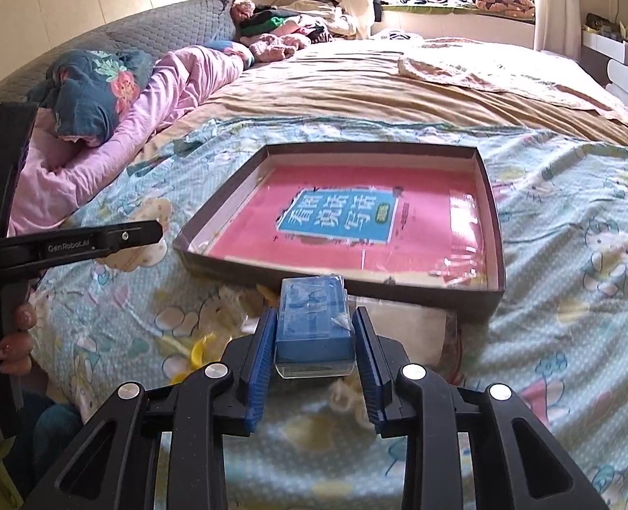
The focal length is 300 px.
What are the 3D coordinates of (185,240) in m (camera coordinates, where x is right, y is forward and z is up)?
(-0.138, 0.295, 0.015)

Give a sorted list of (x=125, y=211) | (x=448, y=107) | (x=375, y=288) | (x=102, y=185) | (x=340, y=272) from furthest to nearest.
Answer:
(x=102, y=185)
(x=448, y=107)
(x=125, y=211)
(x=340, y=272)
(x=375, y=288)

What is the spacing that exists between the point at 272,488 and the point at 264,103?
80.1cm

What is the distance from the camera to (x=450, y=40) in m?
1.10

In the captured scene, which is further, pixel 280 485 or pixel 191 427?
pixel 280 485

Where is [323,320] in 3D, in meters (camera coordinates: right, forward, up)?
(0.004, 0.116, -0.026)

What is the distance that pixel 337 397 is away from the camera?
0.17 m

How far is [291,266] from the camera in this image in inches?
10.96

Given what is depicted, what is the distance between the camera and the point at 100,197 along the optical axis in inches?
19.92

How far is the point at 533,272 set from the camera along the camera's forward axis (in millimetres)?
211

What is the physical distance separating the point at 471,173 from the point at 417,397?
1.114ft

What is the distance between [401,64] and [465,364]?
0.80m

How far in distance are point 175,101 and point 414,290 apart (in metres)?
0.97

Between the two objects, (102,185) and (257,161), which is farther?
(102,185)

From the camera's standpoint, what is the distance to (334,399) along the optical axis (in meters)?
0.17

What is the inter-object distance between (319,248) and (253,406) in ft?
0.73

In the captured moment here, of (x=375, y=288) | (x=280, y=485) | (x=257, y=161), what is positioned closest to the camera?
(x=280, y=485)

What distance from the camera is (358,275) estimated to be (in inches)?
10.07

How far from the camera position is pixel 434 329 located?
7.05 inches

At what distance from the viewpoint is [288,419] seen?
7.00 inches

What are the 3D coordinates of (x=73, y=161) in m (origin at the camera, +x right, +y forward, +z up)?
(-0.563, 0.488, 0.211)

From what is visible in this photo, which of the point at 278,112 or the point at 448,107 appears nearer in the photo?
the point at 448,107

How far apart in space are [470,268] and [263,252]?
200 mm
